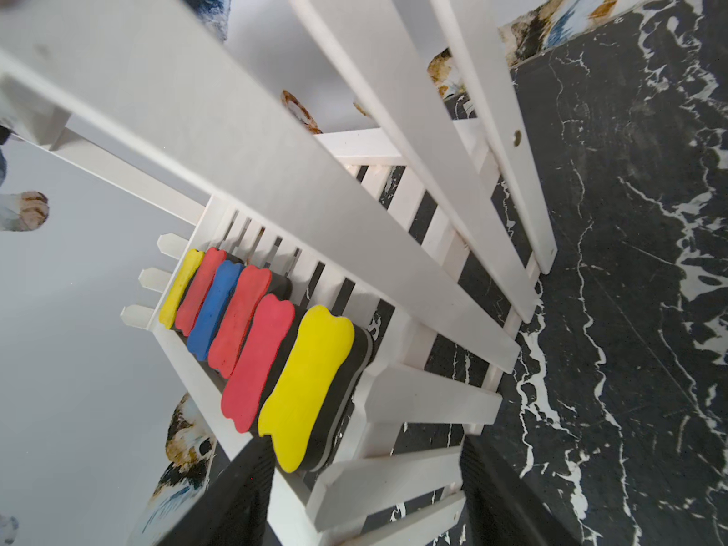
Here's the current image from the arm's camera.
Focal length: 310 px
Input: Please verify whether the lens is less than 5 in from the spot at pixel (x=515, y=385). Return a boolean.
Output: False
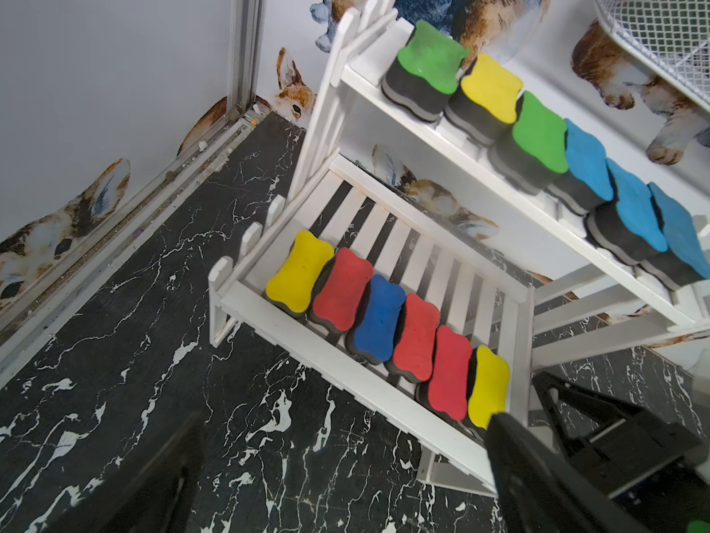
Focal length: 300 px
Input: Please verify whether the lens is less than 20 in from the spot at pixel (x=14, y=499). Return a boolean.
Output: True
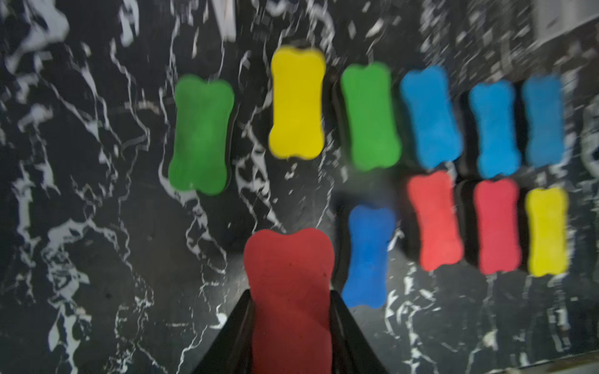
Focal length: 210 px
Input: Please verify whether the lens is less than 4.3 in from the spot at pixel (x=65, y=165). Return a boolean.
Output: False
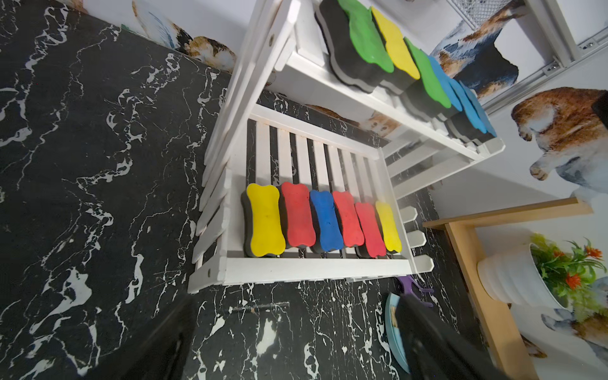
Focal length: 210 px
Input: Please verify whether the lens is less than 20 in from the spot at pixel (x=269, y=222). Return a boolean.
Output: True
